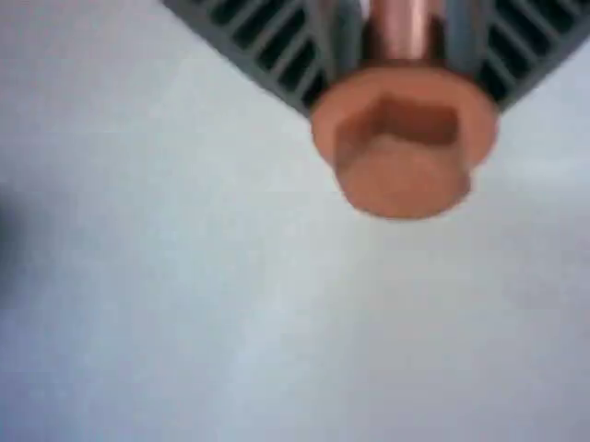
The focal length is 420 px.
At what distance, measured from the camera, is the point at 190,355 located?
0.590 feet

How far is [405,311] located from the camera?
0.537 feet

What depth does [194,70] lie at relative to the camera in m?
0.117

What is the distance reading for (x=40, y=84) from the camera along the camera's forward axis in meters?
0.120

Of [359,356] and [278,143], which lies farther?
[359,356]

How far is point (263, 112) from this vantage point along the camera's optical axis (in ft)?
0.403

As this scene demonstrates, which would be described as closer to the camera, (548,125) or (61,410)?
(548,125)

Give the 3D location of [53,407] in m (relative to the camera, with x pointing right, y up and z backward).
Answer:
(-0.117, -0.090, -0.202)

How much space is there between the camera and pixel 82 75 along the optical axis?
0.118m

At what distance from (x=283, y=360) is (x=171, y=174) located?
0.312 ft

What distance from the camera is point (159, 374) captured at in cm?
18.7

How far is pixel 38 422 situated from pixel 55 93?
0.175 m

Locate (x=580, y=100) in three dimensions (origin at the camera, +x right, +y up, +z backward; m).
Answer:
(0.082, 0.035, -0.120)

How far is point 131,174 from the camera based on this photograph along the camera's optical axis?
0.441 feet

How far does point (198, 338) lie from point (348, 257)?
0.242 ft

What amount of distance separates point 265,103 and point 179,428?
0.172 m
